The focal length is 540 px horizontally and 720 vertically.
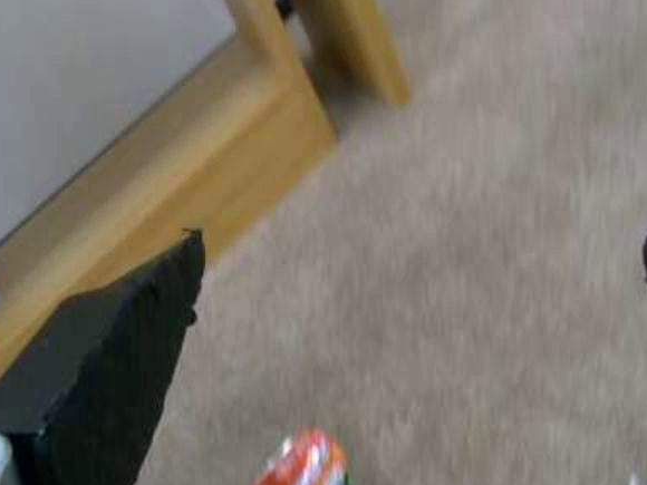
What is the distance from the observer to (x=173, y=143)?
83.7 cm

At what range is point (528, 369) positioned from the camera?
362 millimetres

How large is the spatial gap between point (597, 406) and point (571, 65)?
1.095 ft

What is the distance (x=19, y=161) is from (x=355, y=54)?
2.827ft

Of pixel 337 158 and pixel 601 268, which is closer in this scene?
pixel 601 268

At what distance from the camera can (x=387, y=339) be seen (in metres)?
0.461

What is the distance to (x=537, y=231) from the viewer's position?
43.6cm

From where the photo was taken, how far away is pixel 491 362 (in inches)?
15.07

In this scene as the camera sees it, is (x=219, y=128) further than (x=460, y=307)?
Yes

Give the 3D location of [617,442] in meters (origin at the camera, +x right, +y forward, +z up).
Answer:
(0.173, 0.297, -0.088)

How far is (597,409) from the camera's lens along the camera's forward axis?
31.6cm

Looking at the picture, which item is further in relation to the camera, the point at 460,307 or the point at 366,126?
the point at 366,126

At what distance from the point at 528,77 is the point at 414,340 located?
0.949 feet

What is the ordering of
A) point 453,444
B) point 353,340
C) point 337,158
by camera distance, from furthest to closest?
point 337,158 > point 353,340 > point 453,444

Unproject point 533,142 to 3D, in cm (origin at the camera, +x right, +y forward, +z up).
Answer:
(20.6, 50.8, 7.4)

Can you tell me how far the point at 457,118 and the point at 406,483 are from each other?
354mm

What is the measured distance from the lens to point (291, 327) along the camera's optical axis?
548 mm

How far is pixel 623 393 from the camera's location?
1.022 ft

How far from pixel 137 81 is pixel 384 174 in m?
0.836

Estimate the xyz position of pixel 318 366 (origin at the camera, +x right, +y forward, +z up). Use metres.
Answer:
(-0.003, 0.490, -0.084)

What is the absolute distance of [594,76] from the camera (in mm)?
518

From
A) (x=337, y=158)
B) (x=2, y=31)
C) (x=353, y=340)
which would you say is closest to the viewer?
(x=353, y=340)

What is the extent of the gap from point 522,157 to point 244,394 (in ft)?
1.045
